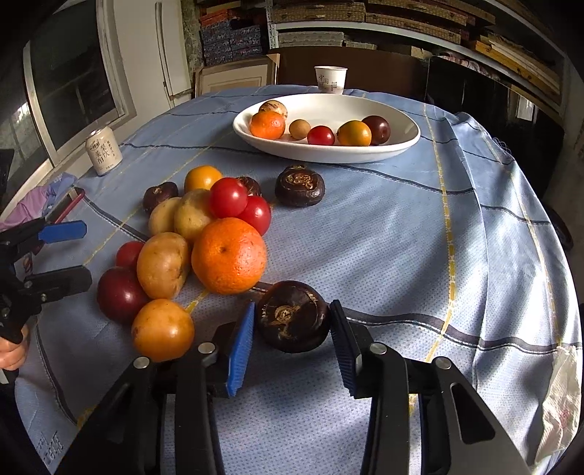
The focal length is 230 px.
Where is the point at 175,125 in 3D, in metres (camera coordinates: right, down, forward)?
(-0.272, -0.284, 0.405)

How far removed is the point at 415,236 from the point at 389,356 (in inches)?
4.88

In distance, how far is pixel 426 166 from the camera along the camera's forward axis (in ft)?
0.778

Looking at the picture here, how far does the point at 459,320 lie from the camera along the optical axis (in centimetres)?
11.1

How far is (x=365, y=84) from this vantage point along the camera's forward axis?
3.138 ft

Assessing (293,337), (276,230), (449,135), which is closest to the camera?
(293,337)

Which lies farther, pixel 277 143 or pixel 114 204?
pixel 114 204

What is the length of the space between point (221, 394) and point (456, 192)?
0.266m

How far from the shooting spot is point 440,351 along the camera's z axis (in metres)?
0.104

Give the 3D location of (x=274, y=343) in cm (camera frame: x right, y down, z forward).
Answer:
(-1.0, 4.7, 10.5)

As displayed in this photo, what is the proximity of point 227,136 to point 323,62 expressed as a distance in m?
1.126

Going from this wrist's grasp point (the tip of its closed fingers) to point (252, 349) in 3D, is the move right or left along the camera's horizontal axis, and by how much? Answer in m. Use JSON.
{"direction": "left", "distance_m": 0.025}

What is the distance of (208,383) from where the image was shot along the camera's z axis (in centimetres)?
6.2

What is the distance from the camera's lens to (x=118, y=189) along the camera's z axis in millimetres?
253

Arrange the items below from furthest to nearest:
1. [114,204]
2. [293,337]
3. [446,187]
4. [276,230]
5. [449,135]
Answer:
[449,135]
[114,204]
[446,187]
[276,230]
[293,337]

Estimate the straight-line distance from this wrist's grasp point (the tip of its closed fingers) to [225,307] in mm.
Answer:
45

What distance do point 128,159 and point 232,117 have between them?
22.5 centimetres

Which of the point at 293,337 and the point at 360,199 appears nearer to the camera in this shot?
the point at 293,337

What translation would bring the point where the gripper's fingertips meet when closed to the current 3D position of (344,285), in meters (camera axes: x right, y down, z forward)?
(0.032, -0.013, 0.015)

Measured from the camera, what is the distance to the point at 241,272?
0.397 ft

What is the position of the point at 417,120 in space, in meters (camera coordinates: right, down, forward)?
(0.255, -0.266, 0.358)

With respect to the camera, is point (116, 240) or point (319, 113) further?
point (319, 113)

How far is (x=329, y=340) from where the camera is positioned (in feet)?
0.391

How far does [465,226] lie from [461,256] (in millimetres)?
40

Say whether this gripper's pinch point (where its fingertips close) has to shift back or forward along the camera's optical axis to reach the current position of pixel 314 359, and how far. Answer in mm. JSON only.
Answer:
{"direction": "back", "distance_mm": 19}

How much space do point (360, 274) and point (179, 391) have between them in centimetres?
12.7

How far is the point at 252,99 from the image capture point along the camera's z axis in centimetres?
47.1
